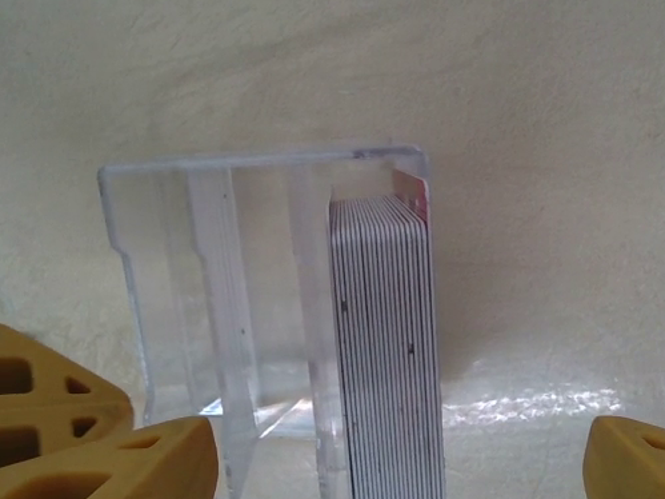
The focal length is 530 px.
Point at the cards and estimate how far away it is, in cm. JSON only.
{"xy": [388, 375], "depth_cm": 9.9}
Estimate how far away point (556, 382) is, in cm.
17.5
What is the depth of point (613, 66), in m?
0.150
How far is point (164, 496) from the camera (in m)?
0.076
